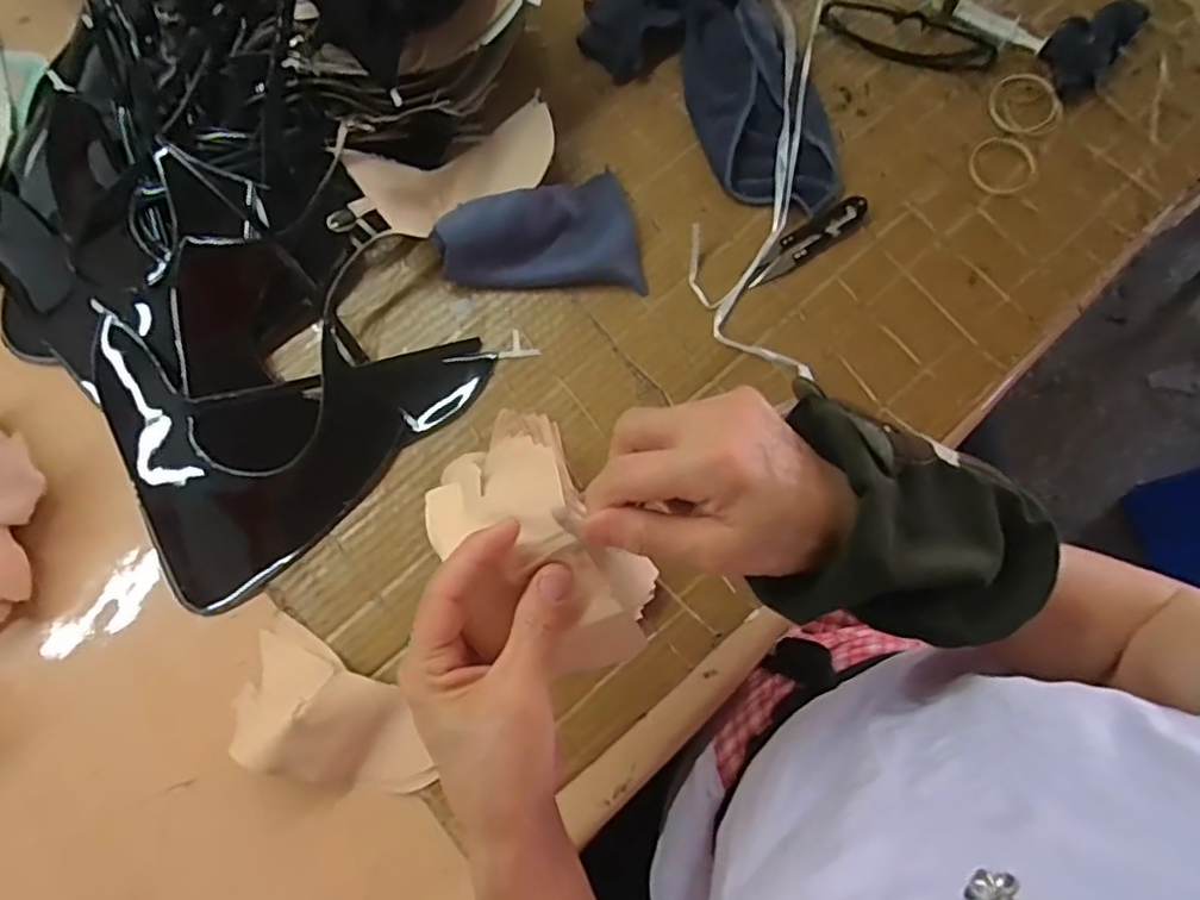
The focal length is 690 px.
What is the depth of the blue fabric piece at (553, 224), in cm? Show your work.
Endpoints: (442, 272), (637, 229)
True size ≈ 14.2 cm
Apparent size = √((637 - 442)² + (272 - 229)²) = 200 px
Depth = focal length × true size / apparent size = 690 × 14.2 / 200 = 49.0 cm
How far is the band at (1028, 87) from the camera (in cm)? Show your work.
Endpoints: (987, 106), (1063, 106)
True size ≈ 5.8 cm
Apparent size = 1063 - 987 = 76 px
Depth = focal length × true size / apparent size = 690 × 5.8 / 76 = 52.7 cm
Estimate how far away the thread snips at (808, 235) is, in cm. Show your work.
Endpoints: (751, 280), (868, 204)
True size ≈ 10.2 cm
Apparent size = √((868 - 751)² + (280 - 204)²) = 140 px
Depth = focal length × true size / apparent size = 690 × 10.2 / 140 = 50.3 cm
